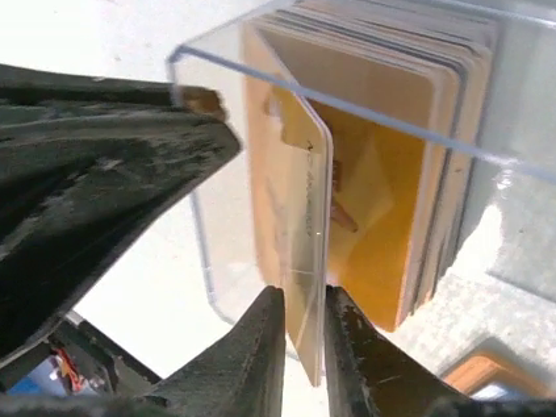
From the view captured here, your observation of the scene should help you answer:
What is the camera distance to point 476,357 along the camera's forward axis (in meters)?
0.21

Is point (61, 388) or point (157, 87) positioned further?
point (61, 388)

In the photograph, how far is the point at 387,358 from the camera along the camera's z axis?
9.3 centimetres

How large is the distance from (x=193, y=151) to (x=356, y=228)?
0.05 metres

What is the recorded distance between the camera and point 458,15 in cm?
14.4

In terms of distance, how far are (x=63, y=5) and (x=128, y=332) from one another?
0.26 metres

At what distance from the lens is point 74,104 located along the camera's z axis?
4.97 inches

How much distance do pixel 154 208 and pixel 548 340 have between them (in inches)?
5.51

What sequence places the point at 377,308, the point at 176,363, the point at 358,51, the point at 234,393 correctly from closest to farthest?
the point at 234,393
the point at 358,51
the point at 377,308
the point at 176,363

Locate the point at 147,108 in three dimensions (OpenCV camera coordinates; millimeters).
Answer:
(-30, -23, 133)

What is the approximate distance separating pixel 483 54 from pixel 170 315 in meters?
0.28

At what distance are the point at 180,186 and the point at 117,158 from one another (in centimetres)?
1.9

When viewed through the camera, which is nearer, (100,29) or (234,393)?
(234,393)

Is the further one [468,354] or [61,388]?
[61,388]

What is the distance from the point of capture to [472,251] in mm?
188

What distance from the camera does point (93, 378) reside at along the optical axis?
51.7 cm

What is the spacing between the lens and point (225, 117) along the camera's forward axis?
141mm

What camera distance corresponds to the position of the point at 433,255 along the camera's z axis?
0.16 m

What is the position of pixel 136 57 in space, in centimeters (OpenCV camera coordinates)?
(-5.9, -6.3, 24.3)

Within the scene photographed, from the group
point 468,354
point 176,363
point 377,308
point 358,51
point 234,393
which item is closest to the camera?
point 234,393

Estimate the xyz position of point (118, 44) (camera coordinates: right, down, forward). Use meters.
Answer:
(-0.067, -0.069, 0.244)

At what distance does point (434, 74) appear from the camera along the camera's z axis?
119mm
